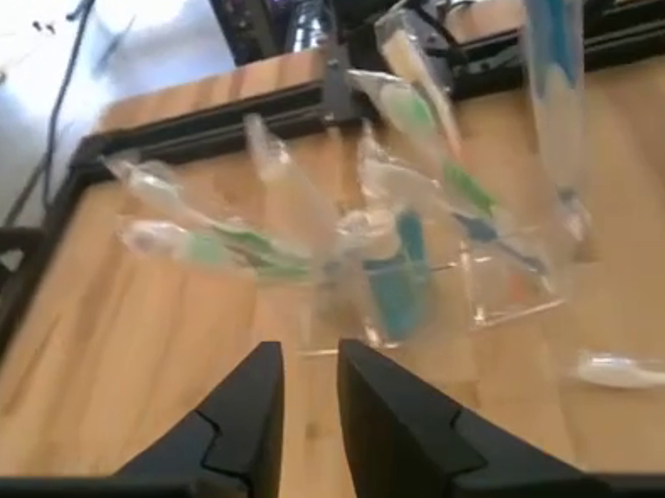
(1) I want to know how far the spot at (617, 190) is from the camera.
1. 818mm
2. 417mm
3. 212mm
Solution: 2.
(2) camera to the spot at (633, 418) distance pls
1. 129mm
2. 200mm
3. 308mm
Solution: 3.
(3) How much distance lies between the spot at (633, 418) and the spot at (125, 204), point to point?
1. 826mm
2. 489mm
3. 290mm
Solution: 2.
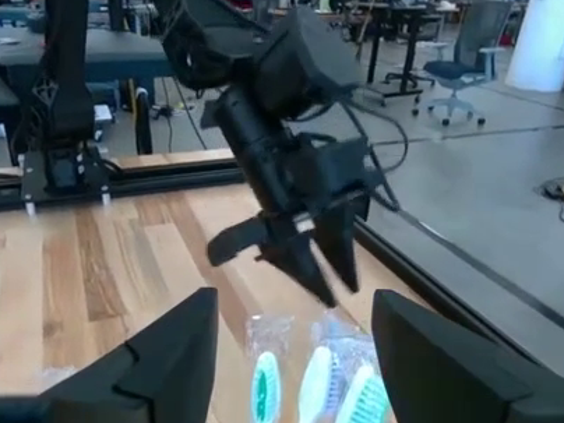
(4) I want to know how far the spot at (439, 123) is from the camera.
1. 1383mm
2. 2518mm
3. 4584mm
Solution: 3.
(5) camera to the spot at (320, 186) distance pls
1. 364mm
2. 231mm
Solution: 1.
(6) How much distance lies between the spot at (439, 123) and the spot at (320, 186), point to point?
1. 19172mm
2. 4555mm
3. 9345mm
Solution: 2.
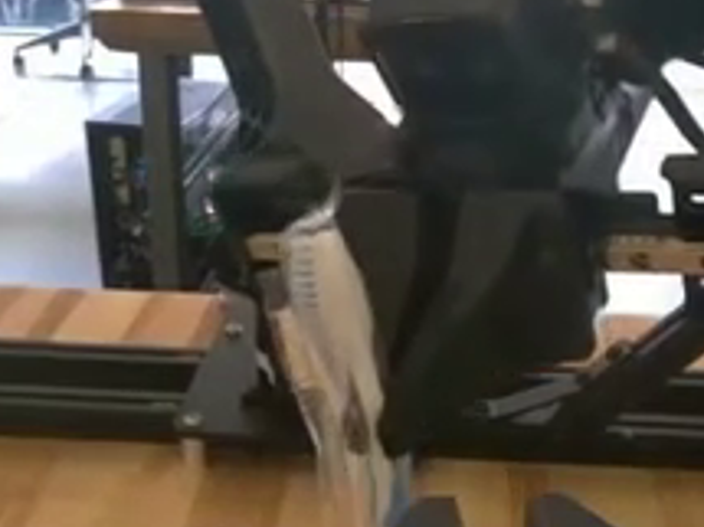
(7) I want to know how far the spot at (139, 456) is from the camera.
1. 308mm
2. 990mm
3. 552mm
4. 1775mm
Solution: 3.
(8) camera to the spot at (21, 512) distance pls
1. 1070mm
2. 737mm
3. 349mm
4. 507mm
Solution: 4.
(9) How much distance lies between the spot at (548, 391) and the spot at (139, 456), point to point?
1. 372mm
2. 127mm
3. 217mm
Solution: 3.
